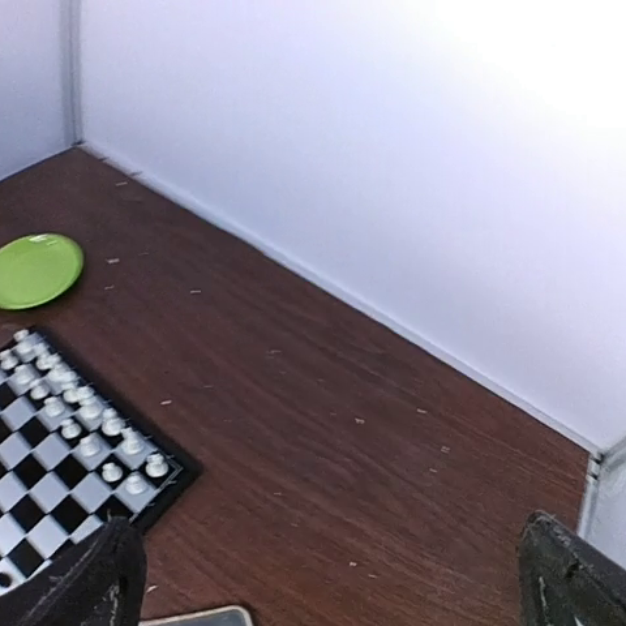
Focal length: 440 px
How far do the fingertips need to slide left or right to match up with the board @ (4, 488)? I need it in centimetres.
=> 31.4 cm left or so.
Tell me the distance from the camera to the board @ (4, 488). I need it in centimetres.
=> I'd estimate 33.3 cm.
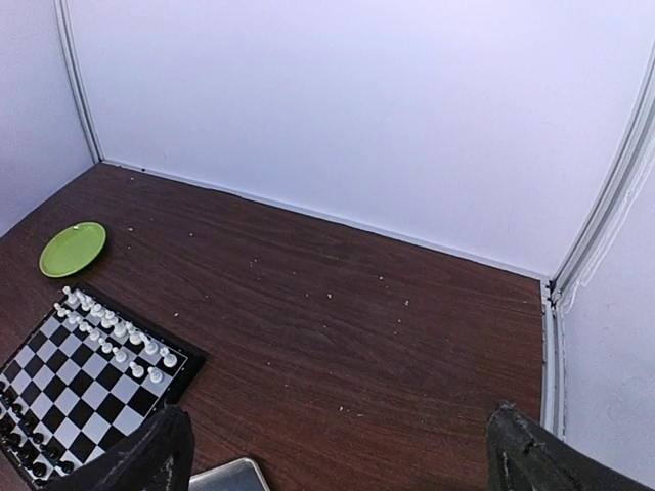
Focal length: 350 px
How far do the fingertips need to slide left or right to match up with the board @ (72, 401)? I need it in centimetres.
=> 33.1 cm left or so.
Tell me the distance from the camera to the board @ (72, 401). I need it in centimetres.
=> I'd estimate 32.1 cm.
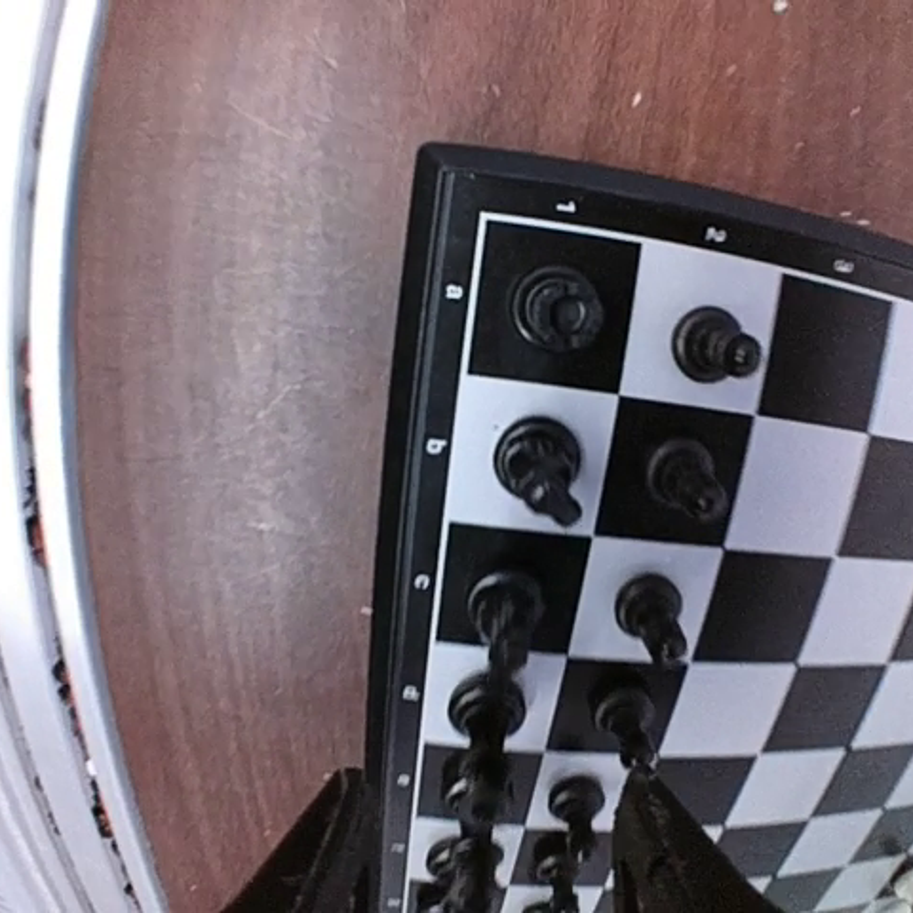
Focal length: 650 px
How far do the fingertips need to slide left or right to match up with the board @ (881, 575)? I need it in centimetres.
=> 10.1 cm right or so.
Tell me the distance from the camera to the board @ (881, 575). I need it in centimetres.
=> I'd estimate 14.4 cm.
